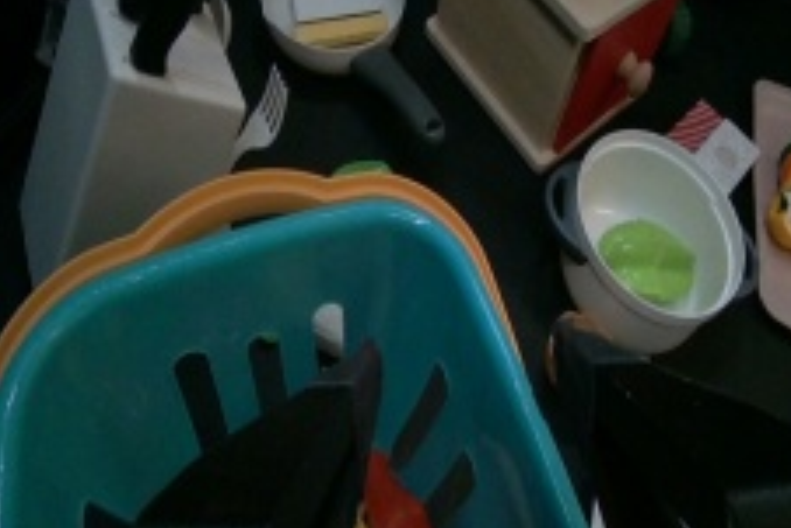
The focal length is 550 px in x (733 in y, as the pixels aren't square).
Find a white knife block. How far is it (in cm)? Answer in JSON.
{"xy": [120, 99], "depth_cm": 24.8}
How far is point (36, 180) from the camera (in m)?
0.31
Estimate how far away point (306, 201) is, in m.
0.24
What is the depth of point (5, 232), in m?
0.33
